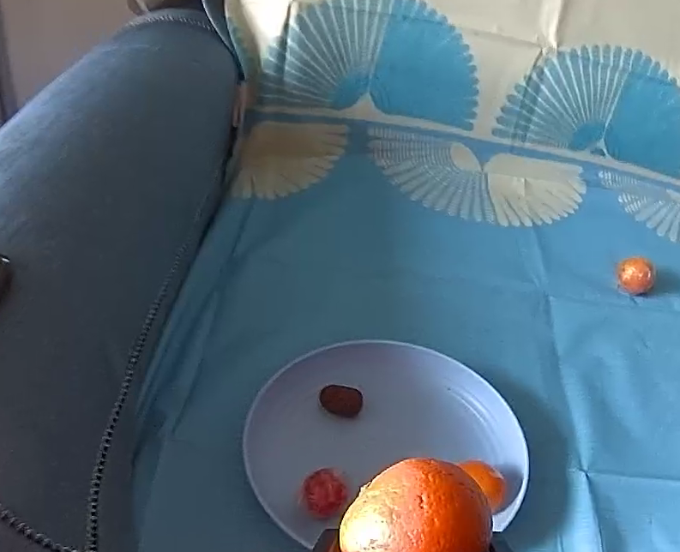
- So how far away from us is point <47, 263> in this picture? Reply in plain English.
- From where the picture was taken, point <47, 263> is about 37.7 cm away.
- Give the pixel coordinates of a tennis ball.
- This photo doesn't show any tennis ball.
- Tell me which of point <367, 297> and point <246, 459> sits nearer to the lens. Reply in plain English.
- Out of point <367, 297> and point <246, 459>, closest to the camera is point <246, 459>.
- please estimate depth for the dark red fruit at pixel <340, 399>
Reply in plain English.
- The dark red fruit at pixel <340, 399> sits 46.7 cm from the camera.
